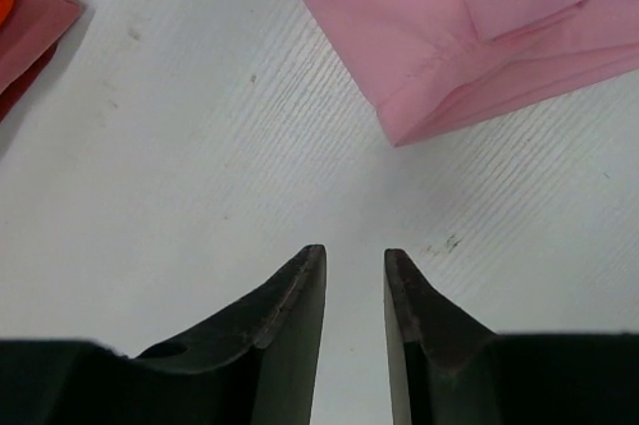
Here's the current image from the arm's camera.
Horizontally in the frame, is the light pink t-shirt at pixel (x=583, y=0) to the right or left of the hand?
Right

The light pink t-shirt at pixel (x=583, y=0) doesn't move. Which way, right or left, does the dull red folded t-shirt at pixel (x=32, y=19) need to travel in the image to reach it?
Right

